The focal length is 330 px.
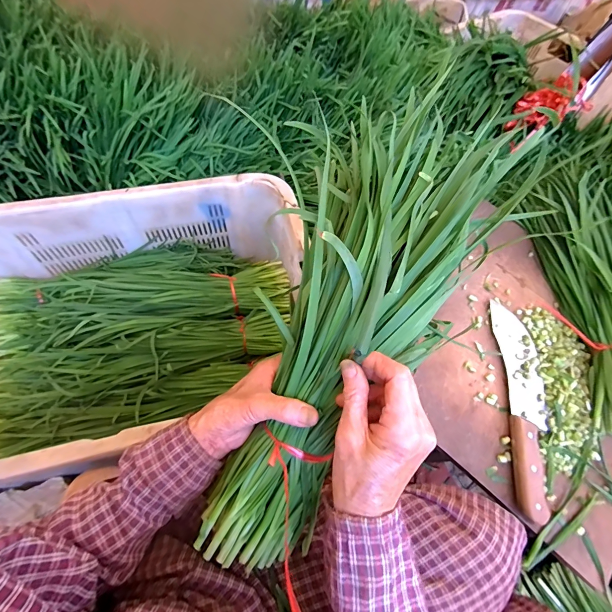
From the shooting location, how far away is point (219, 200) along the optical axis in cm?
69.0

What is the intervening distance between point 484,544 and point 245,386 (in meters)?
0.287

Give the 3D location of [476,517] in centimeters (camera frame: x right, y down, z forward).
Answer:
(18.0, 22.4, 35.1)

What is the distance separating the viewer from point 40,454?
40.2 cm

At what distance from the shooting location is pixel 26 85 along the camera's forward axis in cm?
70.0

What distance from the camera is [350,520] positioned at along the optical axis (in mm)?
241

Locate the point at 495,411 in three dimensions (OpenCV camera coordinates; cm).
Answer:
(26.3, 14.7, 46.1)

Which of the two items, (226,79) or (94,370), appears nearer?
(94,370)

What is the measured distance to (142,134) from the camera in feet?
2.243

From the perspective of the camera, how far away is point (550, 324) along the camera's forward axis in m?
0.518

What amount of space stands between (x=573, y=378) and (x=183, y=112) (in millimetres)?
841

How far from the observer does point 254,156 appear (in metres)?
0.765

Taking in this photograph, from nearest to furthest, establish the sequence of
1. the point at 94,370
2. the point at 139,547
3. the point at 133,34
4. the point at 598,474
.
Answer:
the point at 139,547, the point at 598,474, the point at 94,370, the point at 133,34

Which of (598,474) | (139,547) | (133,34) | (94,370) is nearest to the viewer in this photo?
(139,547)

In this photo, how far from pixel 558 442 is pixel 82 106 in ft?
3.404

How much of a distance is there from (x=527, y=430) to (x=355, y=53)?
87.6 cm

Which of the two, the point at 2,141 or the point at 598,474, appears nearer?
the point at 598,474

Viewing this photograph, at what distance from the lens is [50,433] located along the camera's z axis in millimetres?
524

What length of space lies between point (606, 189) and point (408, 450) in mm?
651

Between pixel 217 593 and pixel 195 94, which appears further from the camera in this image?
pixel 195 94

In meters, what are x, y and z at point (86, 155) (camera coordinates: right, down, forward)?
(-0.482, -0.330, 0.728)

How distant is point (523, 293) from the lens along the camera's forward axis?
54.5cm

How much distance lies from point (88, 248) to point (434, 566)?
0.801 metres
